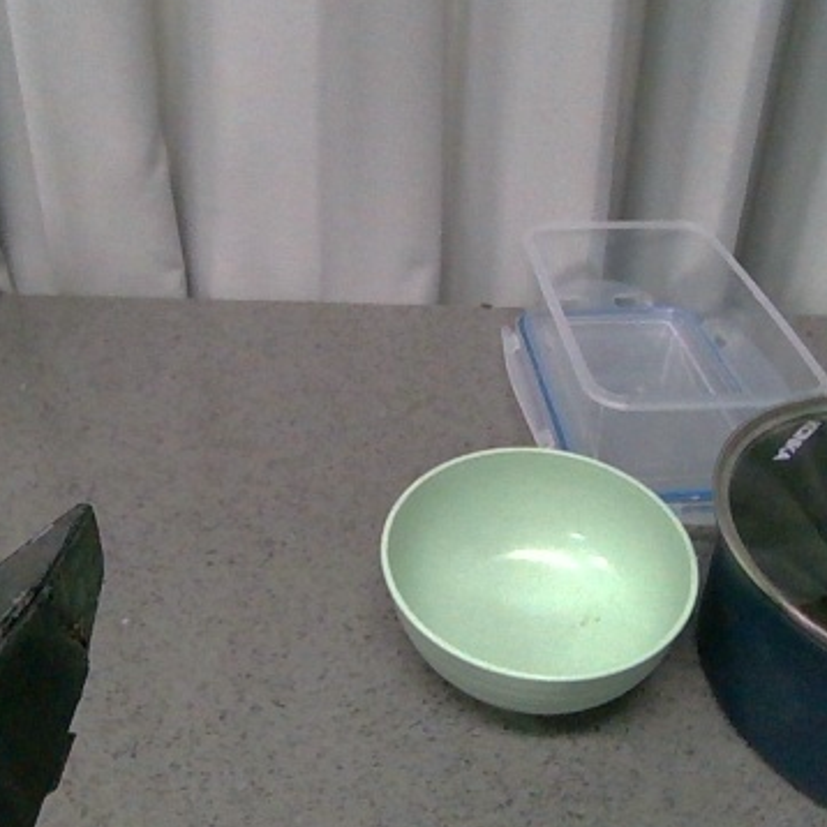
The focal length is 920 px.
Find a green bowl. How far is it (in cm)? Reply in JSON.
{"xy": [541, 574], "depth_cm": 44.1}
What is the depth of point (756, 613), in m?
0.344
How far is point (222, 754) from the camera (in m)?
0.374
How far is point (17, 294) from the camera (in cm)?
70.7
